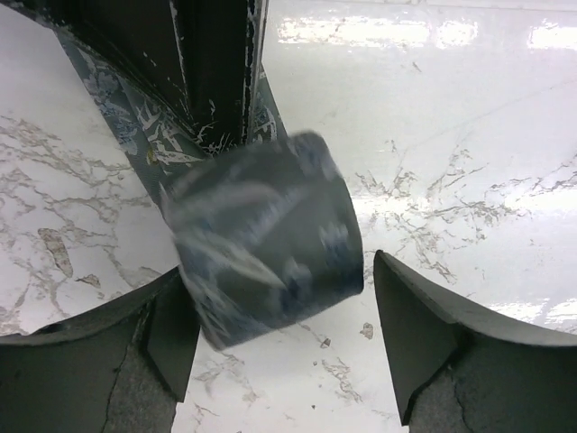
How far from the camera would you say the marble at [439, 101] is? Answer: Roughly 17 cm.
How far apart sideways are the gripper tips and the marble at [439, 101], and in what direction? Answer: Looks like 7 cm right.
